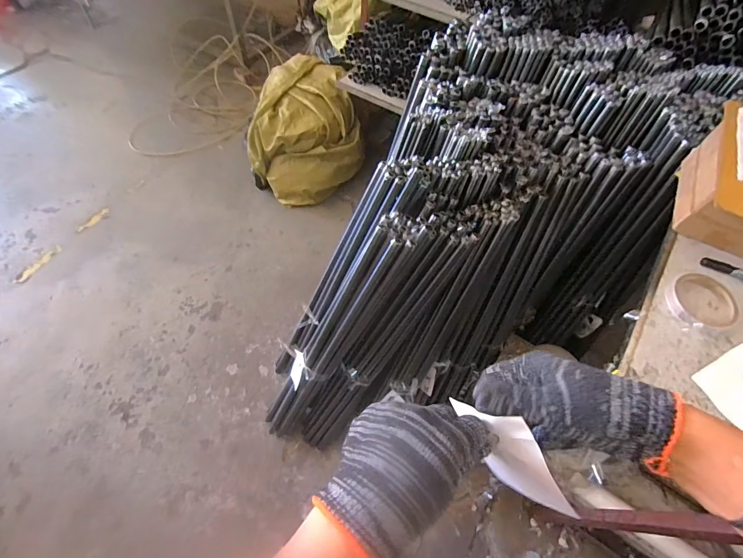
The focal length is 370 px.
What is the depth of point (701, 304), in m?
0.559
